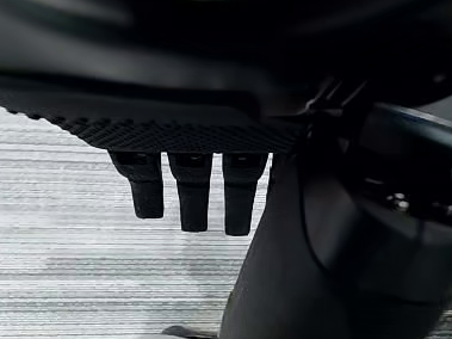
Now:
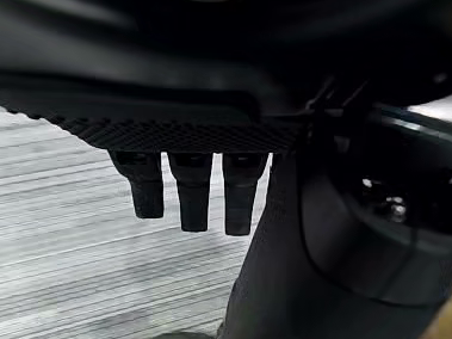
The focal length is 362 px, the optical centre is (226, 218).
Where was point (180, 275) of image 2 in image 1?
hidden
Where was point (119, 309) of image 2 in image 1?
[194, 297]
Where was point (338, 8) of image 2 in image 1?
on the gripper
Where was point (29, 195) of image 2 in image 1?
hidden
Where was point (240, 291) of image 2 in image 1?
on the gripper
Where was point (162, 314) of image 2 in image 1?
hidden
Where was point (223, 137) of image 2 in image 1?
on the gripper
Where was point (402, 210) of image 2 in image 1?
on the gripper
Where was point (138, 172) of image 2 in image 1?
on the gripper
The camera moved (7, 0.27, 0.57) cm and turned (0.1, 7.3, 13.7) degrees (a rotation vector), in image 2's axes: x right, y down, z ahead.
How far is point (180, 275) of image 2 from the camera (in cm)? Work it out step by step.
In image 1: hidden, so can't triangulate
Depth by eye ≈ 57.0 cm
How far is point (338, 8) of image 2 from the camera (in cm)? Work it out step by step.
In image 1: it moves with the camera, so can't triangulate
Depth by eye ≈ 4.7 cm
